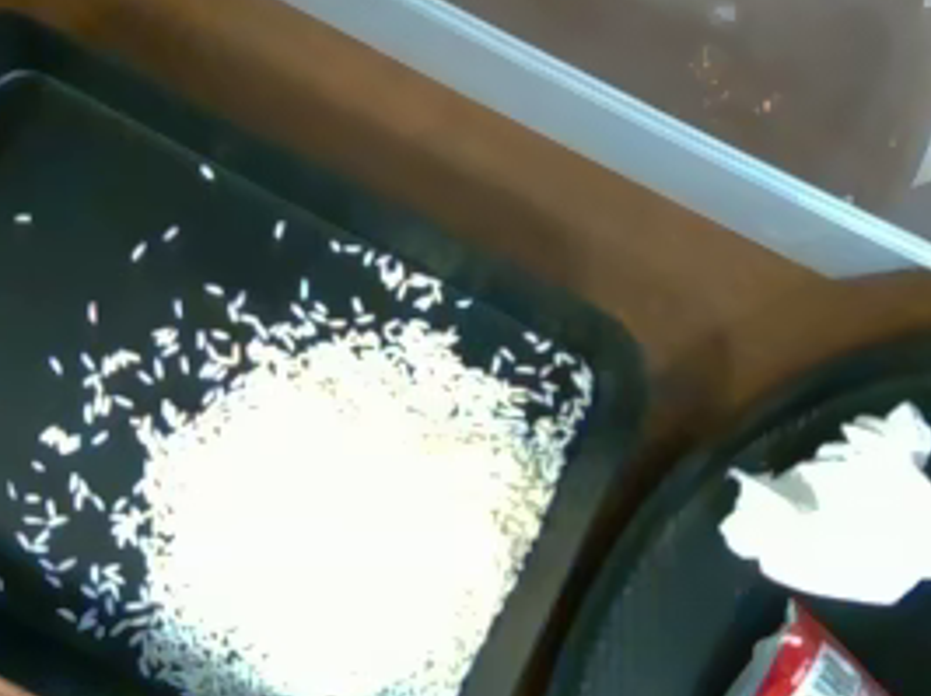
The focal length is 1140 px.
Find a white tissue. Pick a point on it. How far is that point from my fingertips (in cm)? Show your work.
Where the fingertips would meet: pixel (448, 594), depth ≈ 9.5 cm
White tissue: pixel (841, 526), depth ≈ 38.1 cm
Forward = object depth − fingertip depth = 38.1 − 9.5 = 28.6 cm
Right of the fingertips ≈ 12.9 cm
Down from the fingertips ≈ 7.9 cm
Straight-line distance = √(forward² + right² + down²) = √(28.6² + 12.9² + 7.9²) = 32.4 cm
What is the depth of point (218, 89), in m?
0.431
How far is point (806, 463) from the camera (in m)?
0.395
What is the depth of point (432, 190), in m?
0.431
